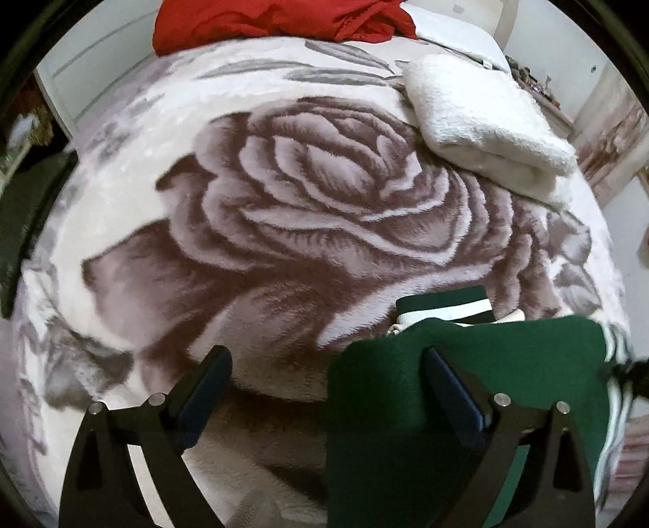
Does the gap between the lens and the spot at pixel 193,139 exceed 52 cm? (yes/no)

no

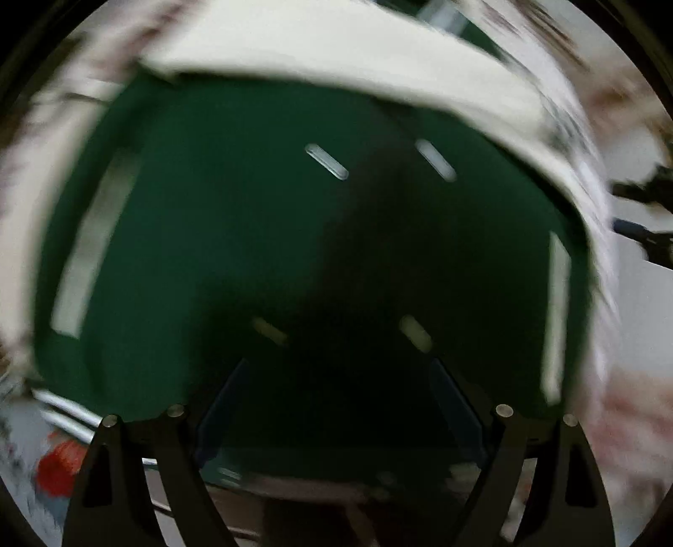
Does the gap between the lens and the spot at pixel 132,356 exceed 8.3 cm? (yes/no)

yes

